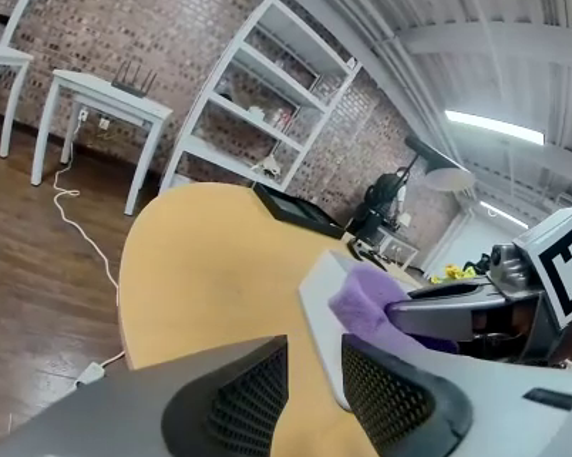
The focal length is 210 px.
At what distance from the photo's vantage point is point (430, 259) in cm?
490.1

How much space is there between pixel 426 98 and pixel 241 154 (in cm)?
254.8

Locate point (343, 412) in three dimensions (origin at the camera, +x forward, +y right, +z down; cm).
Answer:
(16.8, 4.9, 17.9)

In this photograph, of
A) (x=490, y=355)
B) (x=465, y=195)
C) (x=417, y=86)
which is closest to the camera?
(x=490, y=355)

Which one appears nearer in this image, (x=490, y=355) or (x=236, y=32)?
(x=490, y=355)

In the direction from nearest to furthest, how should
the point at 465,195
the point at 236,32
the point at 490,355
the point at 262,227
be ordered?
the point at 490,355, the point at 262,227, the point at 236,32, the point at 465,195

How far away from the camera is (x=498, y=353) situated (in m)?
0.112

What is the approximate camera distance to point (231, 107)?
1.485m

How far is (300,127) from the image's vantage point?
2332 millimetres

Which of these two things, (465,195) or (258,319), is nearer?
(258,319)

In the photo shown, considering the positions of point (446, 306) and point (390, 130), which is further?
point (390, 130)

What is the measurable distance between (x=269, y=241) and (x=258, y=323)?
23.5 centimetres

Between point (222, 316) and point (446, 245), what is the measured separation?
6.096 meters

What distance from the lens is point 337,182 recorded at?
9.677 ft

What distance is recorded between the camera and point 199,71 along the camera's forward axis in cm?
176.5

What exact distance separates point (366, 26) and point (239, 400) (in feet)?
9.497

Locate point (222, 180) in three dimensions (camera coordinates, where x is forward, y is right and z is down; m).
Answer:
(2.300, -0.691, -0.519)

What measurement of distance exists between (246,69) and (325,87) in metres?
0.889

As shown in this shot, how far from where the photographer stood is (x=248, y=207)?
0.584m

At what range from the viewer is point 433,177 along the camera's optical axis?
54.2 centimetres

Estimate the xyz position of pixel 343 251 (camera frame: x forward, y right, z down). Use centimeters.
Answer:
(66.1, 18.1, 7.3)

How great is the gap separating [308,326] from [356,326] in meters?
0.116

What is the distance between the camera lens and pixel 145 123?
126.4cm
